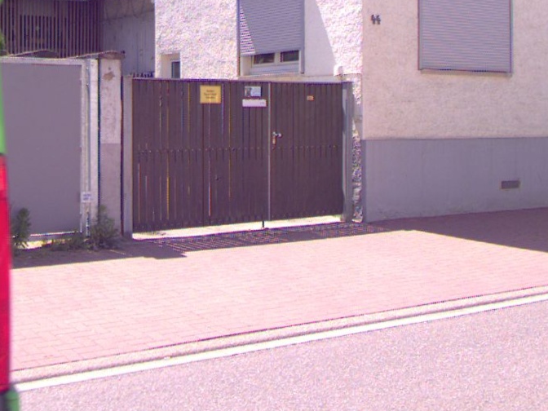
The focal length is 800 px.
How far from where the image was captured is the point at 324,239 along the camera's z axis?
30.3ft

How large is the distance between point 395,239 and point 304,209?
1.65 metres

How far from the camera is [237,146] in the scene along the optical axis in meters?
9.96

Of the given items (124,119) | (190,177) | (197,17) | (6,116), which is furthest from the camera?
(197,17)

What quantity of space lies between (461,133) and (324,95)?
8.05ft

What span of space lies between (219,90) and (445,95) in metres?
3.88

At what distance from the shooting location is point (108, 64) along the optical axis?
2066 mm

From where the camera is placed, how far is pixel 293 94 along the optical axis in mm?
10408

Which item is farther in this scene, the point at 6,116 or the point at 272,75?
the point at 272,75

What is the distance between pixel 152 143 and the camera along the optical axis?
6.95 ft

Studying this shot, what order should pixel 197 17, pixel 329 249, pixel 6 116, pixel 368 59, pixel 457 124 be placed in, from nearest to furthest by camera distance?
pixel 6 116
pixel 329 249
pixel 368 59
pixel 457 124
pixel 197 17

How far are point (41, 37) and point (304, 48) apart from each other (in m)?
9.87

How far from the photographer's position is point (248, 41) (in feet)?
41.3

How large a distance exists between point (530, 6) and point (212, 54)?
5055mm

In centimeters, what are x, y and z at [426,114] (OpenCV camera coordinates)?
(213, -127, 1177)

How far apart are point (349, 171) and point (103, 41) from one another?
358 inches

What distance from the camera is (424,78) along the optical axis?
1165 centimetres

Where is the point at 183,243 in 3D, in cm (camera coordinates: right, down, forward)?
(-99, 38, 863)

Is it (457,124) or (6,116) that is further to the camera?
(457,124)

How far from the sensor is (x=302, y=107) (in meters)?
10.5

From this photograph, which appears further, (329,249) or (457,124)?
(457,124)

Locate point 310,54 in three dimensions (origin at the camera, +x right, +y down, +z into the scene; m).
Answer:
(0.50, -2.08, 11.48)

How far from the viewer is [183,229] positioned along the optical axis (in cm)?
939
